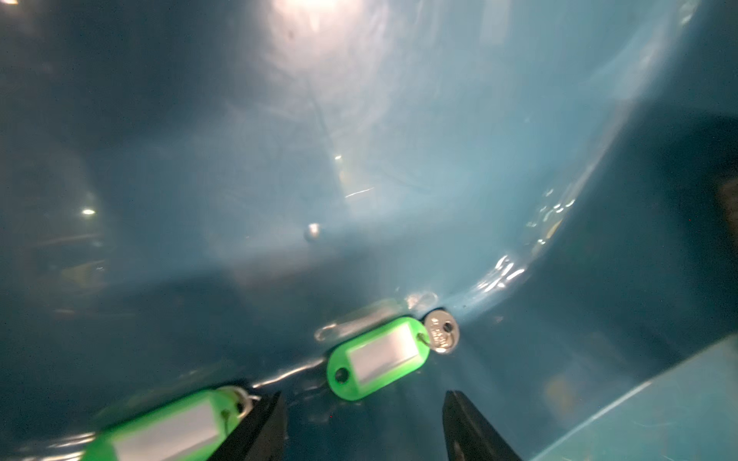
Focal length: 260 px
Query: what is distance of the spot at pixel x=364, y=158 to the camera
No need to be exact.
Result: approx. 7 cm
Query: I'm wondering how far the spot at pixel x=522, y=184 is from the spot at pixel x=176, y=226. No need to be exact.
Result: approx. 11 cm
Query: Estimate depth: the spot at pixel x=450, y=87. No need to be exact.
Result: approx. 7 cm
Query: Out of the spot at pixel x=176, y=226 and the spot at pixel x=522, y=184, which one is the farther away?
Result: the spot at pixel x=522, y=184
